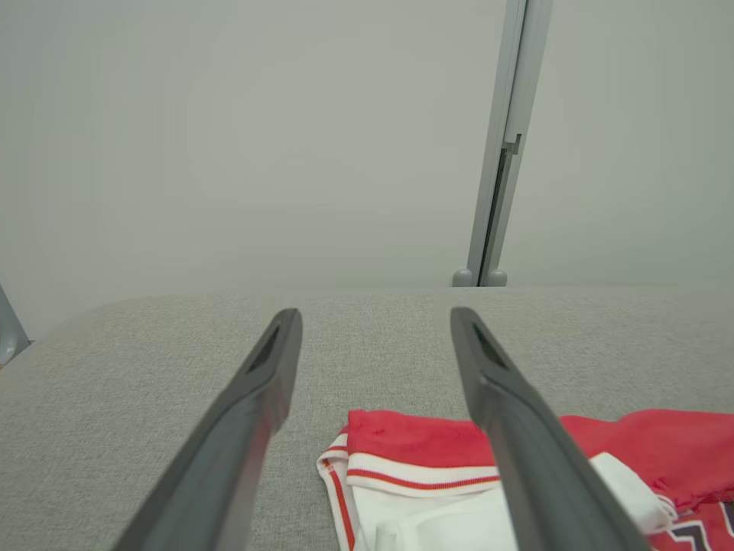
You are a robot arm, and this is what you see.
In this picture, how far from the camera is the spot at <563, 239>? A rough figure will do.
About 752 millimeters.
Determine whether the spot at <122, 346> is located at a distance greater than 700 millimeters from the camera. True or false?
False.
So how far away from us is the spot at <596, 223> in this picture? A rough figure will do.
About 736 millimeters.
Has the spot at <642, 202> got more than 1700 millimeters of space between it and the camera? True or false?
False.
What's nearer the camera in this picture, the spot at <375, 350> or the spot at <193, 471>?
The spot at <193, 471>.
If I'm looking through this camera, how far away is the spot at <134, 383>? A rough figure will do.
About 292 millimeters.
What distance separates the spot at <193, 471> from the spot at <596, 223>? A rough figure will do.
About 847 millimeters.
